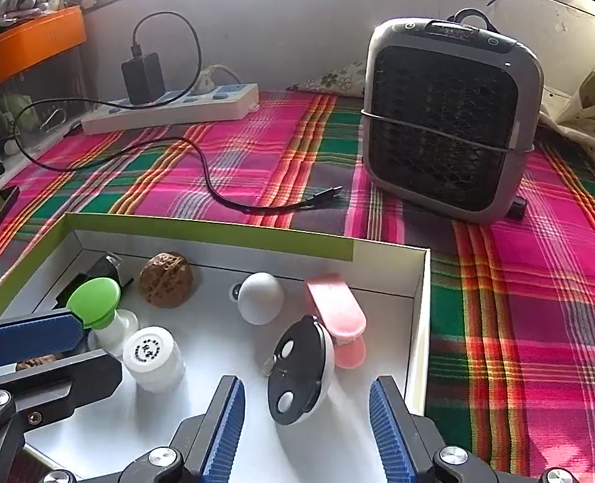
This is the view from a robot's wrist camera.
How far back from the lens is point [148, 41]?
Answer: Roughly 529 mm.
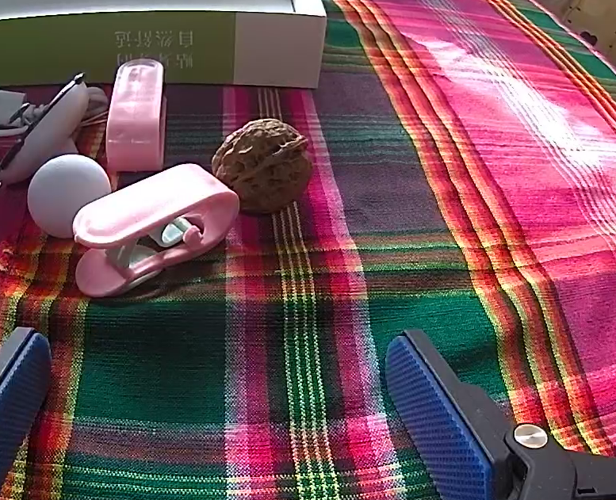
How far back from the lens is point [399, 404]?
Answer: Roughly 112 mm.
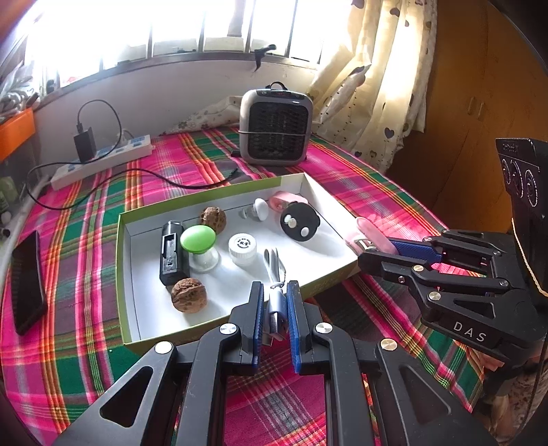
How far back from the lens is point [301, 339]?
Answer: Roughly 73 mm.
